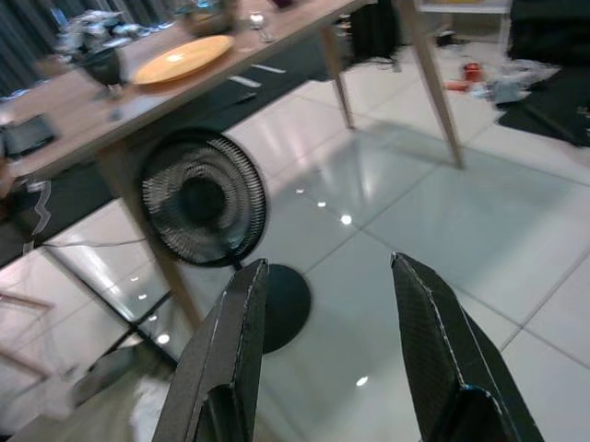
From the lens, pixel (x=238, y=33) is about 81.9cm away.
The segment joining pixel (x=457, y=397) and pixel (x=286, y=354) has a length of 97.0cm.
Of pixel (x=33, y=140) and pixel (x=174, y=217), the one in front from the camera's view is pixel (x=33, y=140).
The vector from pixel (x=178, y=224) to pixel (x=174, y=217) has a length of 1.5cm.
In camera coordinates, pixel (x=286, y=354) has a depth of 98.1cm.
From the viewpoint of this photo, pixel (x=457, y=397) is 6.7cm away.
Taking depth into account, pixel (x=314, y=399) and pixel (x=33, y=140) are 78.4cm apart.
